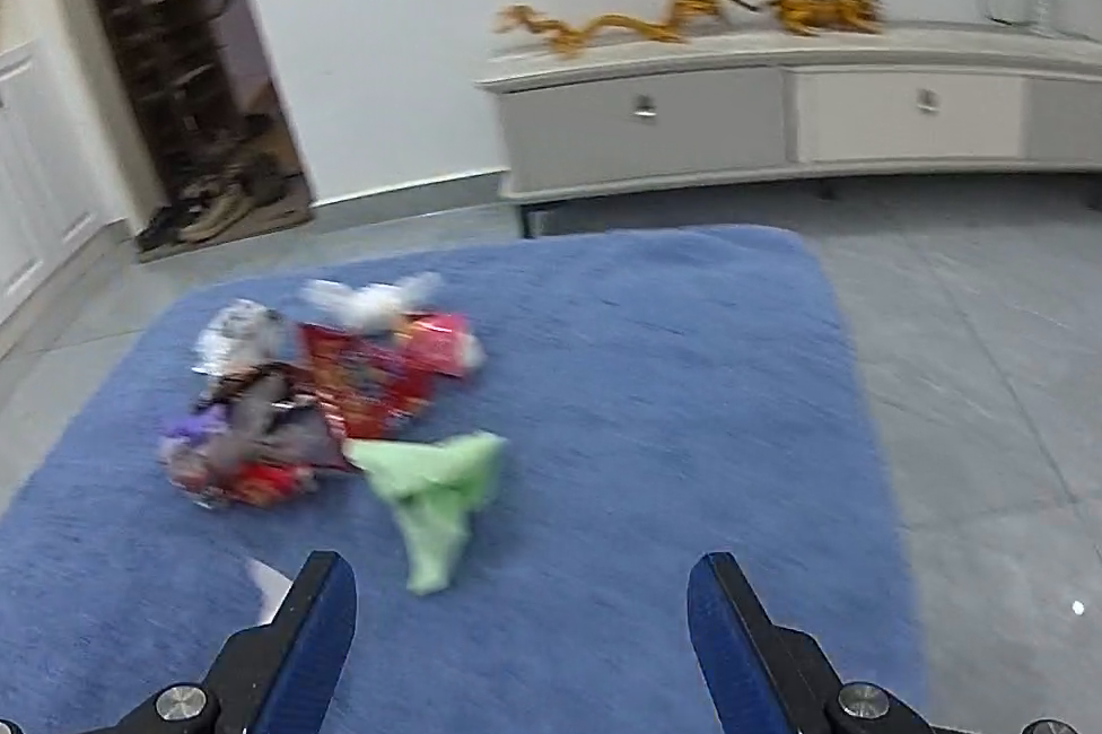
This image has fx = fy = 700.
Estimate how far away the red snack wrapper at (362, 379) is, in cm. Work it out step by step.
True size ≈ 6.8 cm
Edge pixels: (311, 383), (430, 374)
Size in the image = √((430 - 311)² + (383 - 374)²) = 119 px
Depth = focal length × true size / size in the image = 700 × 6.8 / 119 = 40.0 cm
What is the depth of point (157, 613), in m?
0.324
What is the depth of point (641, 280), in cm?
47.1
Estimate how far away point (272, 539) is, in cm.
35.4
